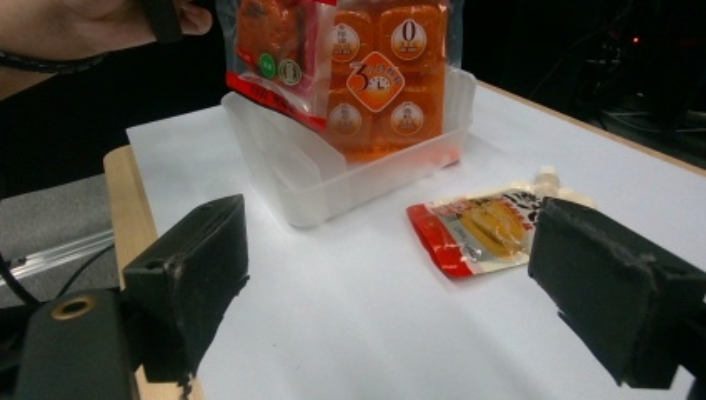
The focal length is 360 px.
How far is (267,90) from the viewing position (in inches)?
11.51

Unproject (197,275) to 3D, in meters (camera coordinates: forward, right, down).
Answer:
(0.069, -0.029, 0.015)

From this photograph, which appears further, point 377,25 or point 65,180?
point 65,180

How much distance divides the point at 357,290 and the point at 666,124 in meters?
1.80

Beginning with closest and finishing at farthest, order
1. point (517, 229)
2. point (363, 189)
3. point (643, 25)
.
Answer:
1. point (517, 229)
2. point (363, 189)
3. point (643, 25)

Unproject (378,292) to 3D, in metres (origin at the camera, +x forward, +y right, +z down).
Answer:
(0.281, 0.021, 0.072)

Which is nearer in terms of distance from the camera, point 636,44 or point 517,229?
point 517,229

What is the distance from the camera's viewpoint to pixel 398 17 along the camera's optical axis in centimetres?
35.8

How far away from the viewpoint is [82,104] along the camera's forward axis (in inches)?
45.65

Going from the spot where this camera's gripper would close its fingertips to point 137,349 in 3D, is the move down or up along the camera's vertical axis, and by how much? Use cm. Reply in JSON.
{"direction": "down", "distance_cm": 2.0}

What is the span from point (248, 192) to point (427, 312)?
0.22m

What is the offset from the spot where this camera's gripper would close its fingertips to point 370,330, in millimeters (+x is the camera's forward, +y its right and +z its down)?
(144, 4, 86)

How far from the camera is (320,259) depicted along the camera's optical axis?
1.014 feet

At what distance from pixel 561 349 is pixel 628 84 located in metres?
2.05

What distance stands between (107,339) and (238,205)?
4.2 cm

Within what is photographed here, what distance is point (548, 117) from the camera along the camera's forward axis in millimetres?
486

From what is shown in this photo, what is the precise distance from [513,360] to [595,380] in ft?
0.16

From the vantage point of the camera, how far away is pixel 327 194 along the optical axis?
1.036 ft

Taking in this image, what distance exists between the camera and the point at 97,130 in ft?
4.00

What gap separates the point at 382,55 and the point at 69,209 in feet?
5.06

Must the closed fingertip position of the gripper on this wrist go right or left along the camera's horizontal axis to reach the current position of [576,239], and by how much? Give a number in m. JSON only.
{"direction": "right", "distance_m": 0.039}

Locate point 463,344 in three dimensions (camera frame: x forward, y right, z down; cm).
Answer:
(24.5, 7.6, 9.8)

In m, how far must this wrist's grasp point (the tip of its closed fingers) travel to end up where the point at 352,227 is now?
0.23

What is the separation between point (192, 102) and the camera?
124.0cm

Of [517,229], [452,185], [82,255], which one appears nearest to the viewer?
[517,229]

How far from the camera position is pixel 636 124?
1.67 metres

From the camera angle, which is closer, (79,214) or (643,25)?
(79,214)
